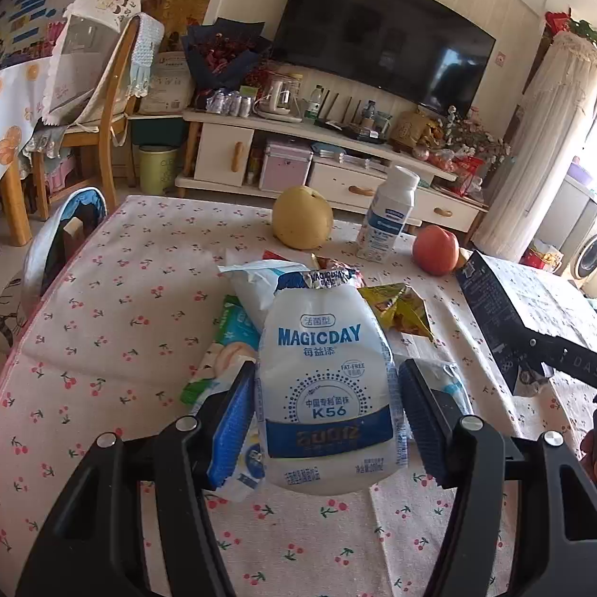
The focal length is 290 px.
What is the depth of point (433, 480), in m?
0.188
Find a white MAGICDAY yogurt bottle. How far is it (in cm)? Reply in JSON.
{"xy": [324, 362], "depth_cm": 10.7}
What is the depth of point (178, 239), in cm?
32.3
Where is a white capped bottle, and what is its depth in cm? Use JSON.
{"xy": [389, 215], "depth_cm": 37.1}
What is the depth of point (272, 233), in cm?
38.6
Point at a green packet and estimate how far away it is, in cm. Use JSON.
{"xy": [233, 324], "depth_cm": 22.8}
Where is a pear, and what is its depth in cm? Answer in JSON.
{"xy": [302, 217], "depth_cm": 34.5}
